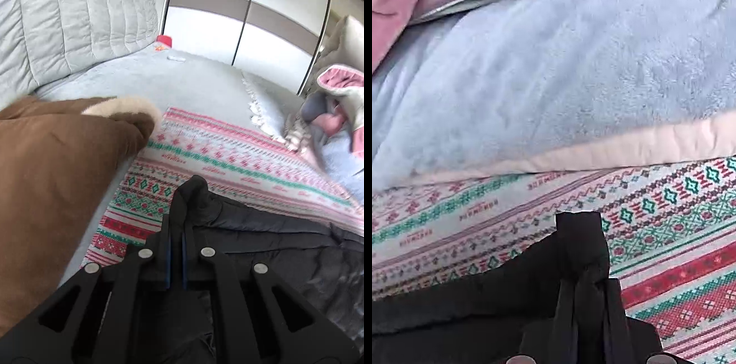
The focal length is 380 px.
In the comparison between the blanket at (x=715, y=245) and point (x=387, y=238), the closer to the camera is the blanket at (x=715, y=245).
The depth of point (x=628, y=5) is 24.4 cm.
The photo places point (x=492, y=156) at a depth of 32.9 cm.
